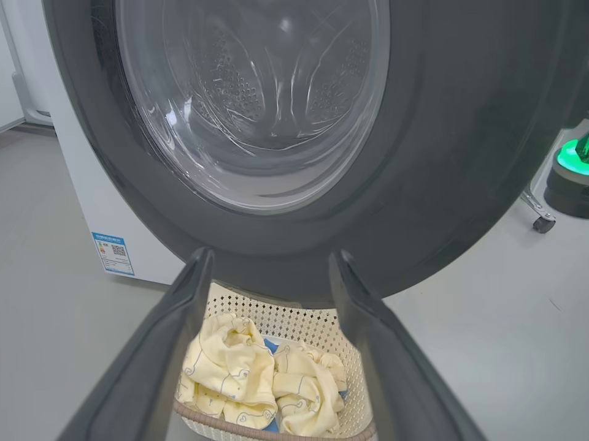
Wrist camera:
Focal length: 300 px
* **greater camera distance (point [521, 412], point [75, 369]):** point [521, 412]
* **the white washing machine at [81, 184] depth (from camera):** 46.1 centimeters
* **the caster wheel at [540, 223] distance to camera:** 101.8 centimeters
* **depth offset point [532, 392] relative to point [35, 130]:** -52.9 centimeters
